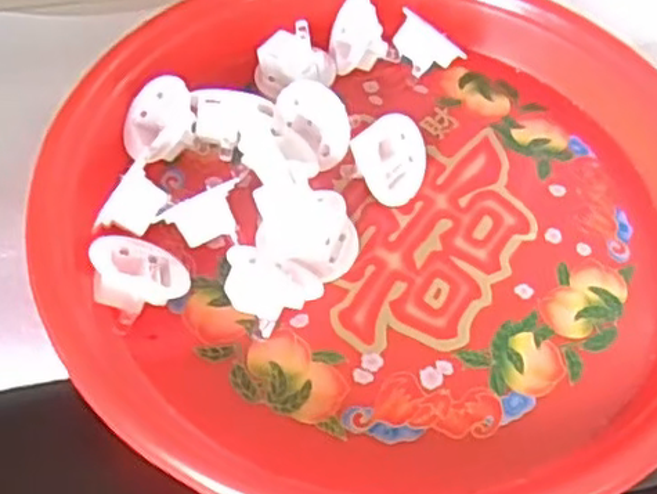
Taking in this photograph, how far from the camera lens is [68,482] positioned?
269 millimetres

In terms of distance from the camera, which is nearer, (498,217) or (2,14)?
(498,217)

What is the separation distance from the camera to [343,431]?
26.0cm

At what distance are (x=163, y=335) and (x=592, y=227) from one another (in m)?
0.161

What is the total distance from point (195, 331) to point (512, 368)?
107 mm

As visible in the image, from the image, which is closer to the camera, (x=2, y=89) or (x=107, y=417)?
(x=107, y=417)

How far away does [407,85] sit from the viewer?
0.350 meters

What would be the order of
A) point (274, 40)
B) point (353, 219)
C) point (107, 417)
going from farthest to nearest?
1. point (274, 40)
2. point (353, 219)
3. point (107, 417)

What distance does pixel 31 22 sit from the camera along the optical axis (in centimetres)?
36.7

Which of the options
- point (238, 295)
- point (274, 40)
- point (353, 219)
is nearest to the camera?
point (238, 295)

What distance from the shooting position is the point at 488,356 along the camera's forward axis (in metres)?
0.276

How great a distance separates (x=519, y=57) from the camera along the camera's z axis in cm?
35.7

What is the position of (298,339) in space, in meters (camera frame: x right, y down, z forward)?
(-0.010, 0.031, 0.278)

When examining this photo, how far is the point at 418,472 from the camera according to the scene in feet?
0.828

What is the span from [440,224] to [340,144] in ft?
0.156

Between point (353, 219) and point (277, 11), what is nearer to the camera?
point (353, 219)

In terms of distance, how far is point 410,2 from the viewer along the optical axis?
35.6 cm

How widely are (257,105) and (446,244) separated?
8.8 centimetres

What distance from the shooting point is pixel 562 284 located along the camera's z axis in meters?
0.294

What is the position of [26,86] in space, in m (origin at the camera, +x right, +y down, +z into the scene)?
(-0.123, -0.065, 0.348)

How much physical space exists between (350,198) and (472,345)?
0.075m

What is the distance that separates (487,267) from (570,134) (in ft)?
0.255

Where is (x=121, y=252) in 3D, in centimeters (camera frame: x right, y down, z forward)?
(-6.9, 0.2, 28.1)
